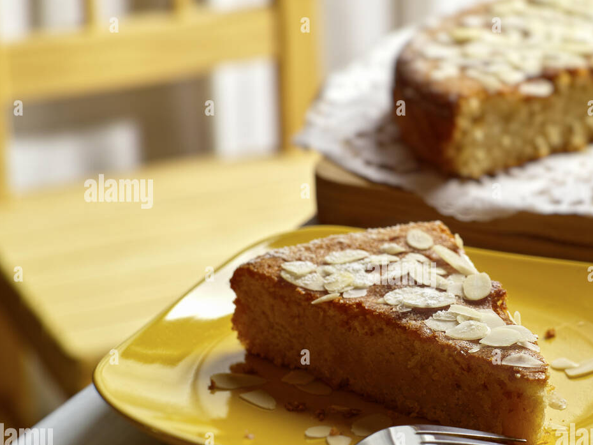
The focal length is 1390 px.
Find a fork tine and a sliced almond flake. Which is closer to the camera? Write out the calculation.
Fork tine: at (463, 433), depth: about 40.8 cm
Sliced almond flake: at (419, 297), depth: about 45.7 cm
Compare the depths: 40.8 < 45.7
Closer to the camera: fork tine
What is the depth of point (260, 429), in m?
0.425
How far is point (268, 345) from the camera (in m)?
0.469
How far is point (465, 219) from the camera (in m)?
0.582
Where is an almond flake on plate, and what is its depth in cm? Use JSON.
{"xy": [235, 380], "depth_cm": 45.1}
